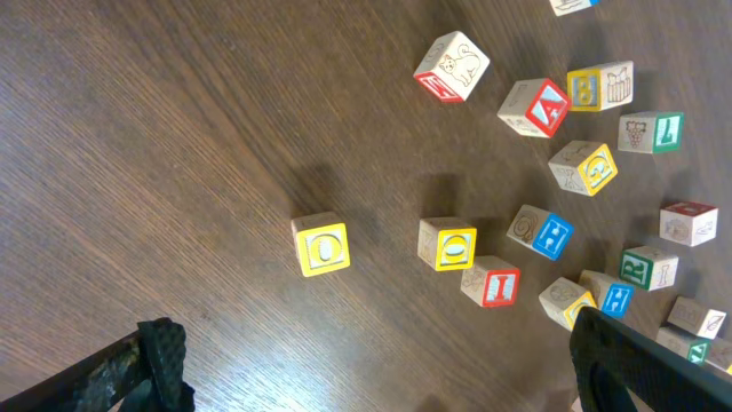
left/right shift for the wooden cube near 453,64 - Right: 0.05m.
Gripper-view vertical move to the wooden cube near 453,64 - Up.
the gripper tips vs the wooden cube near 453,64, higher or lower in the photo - Lower.
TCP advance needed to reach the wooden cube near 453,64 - 0.17m.
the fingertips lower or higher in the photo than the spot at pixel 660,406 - Higher.
